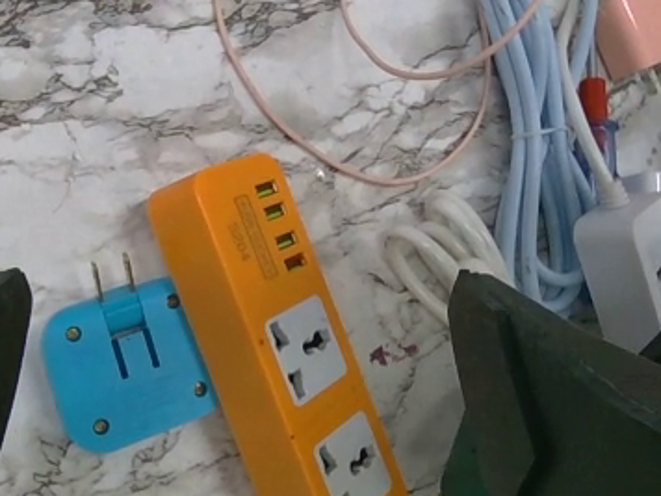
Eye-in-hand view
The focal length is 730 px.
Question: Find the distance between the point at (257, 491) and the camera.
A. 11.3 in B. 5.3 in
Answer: A

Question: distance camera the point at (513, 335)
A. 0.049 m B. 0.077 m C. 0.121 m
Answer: C

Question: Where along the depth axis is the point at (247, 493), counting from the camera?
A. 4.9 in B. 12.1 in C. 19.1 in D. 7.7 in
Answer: B

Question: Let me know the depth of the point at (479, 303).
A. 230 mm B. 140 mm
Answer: B

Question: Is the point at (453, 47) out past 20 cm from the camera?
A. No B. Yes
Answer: B

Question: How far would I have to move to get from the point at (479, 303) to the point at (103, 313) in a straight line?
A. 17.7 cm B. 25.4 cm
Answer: A

